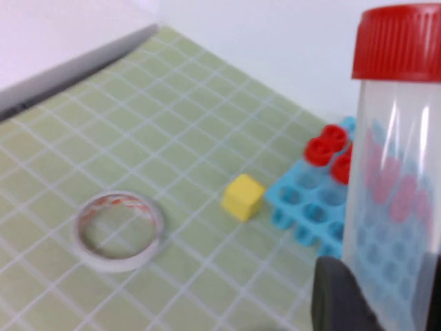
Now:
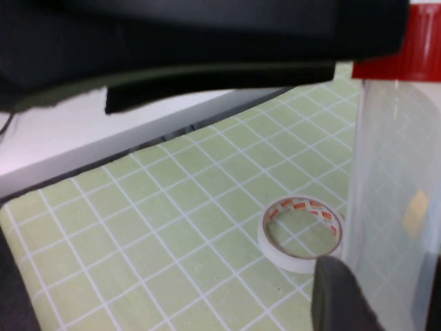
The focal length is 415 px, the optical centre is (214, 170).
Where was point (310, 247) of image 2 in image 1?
[129, 243]
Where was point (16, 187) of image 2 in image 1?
out of view
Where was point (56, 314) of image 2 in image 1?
out of view
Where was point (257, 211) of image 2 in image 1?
[72, 214]
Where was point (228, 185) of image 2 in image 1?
[38, 189]
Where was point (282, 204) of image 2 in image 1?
[98, 203]
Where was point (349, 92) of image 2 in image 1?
[161, 72]
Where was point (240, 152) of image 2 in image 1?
[50, 147]
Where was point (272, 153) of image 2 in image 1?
[86, 146]
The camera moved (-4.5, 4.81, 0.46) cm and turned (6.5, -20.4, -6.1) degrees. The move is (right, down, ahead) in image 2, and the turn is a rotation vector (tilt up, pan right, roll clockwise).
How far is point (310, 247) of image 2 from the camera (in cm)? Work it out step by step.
Same point in image 1: (129, 243)
Lens distortion: small
Without the rotation = (129, 243) rotated by (-6.5, 20.4, 6.1) degrees = (268, 290)
Parallax in y = 290 - 247 = 43 px
Pixels from centre = 290 - 170 = 120 px
Depth = (focal length * move down - pixels from centre * move ahead) / parallax = (415 * 4.81 - 120 * 0.46) / 43 = (1996.15 - 55.2) / 43 = 1940.95 / 43 = 45.1 cm
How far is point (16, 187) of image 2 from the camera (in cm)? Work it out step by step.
Same point in image 1: out of view, so can't triangulate
Depth ~ 54.9 cm
